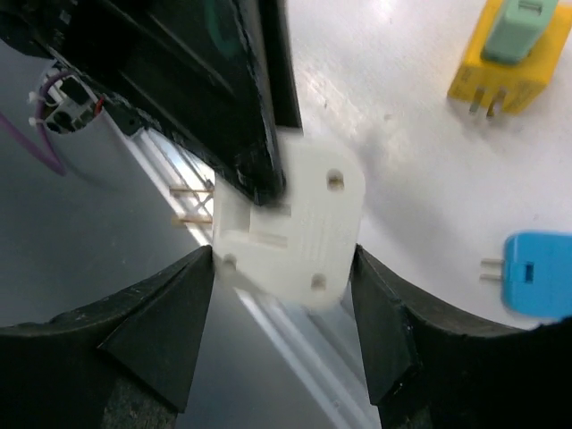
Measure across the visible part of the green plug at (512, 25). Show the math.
Physical span ≈ 2.7 cm
Edges: (495, 18), (539, 37)
Apparent span = √((539 − 495)² + (37 − 18)²) = 48 px
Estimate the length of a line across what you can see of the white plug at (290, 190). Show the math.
Physical span ≈ 6.5 cm
Edges: (270, 293), (302, 134)
Apparent span = √((302 − 270)² + (293 − 134)²) = 162 px
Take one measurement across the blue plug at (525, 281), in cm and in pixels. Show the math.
Physical span ≈ 6.4 cm
Edges: (525, 231), (525, 315)
Apparent span = 315 − 231 = 84 px
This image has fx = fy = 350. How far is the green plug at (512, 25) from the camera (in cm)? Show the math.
Depth = focal length × physical span ÷ apparent span = 350 × 2.7 ÷ 48 = 19.7 cm
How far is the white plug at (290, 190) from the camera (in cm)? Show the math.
Depth = focal length × physical span ÷ apparent span = 350 × 6.5 ÷ 162 = 14.0 cm
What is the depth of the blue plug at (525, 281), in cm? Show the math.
Depth = focal length × physical span ÷ apparent span = 350 × 6.4 ÷ 84 = 26.7 cm
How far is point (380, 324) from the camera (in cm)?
9.7
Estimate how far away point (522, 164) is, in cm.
28.8
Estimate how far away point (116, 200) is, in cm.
36.6
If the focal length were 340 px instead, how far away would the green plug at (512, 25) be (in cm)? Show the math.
Depth = focal length × physical span ÷ apparent span = 340 × 2.7 ÷ 48 = 19.1 cm
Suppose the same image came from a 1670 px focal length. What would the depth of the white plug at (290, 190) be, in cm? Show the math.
Depth = focal length × physical span ÷ apparent span = 1670 × 6.5 ÷ 162 = 67.0 cm
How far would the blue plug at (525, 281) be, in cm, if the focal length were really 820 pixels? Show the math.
Depth = focal length × physical span ÷ apparent span = 820 × 6.4 ÷ 84 = 62.5 cm
